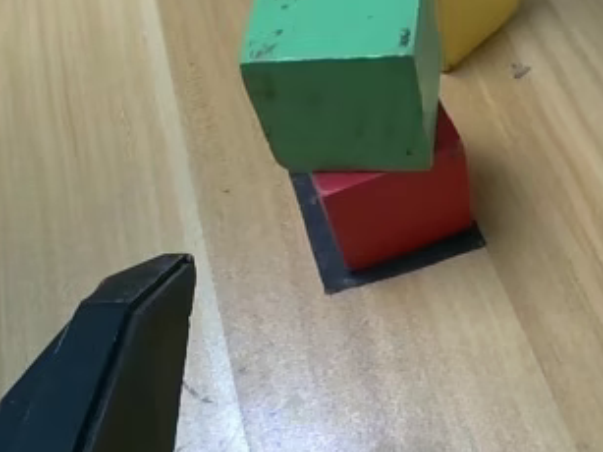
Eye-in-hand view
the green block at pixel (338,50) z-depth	17.1 centimetres
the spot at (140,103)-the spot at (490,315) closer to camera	the spot at (490,315)
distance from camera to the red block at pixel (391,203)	20.9 centimetres
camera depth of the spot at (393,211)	21.2 centimetres
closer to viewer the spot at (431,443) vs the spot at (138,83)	the spot at (431,443)
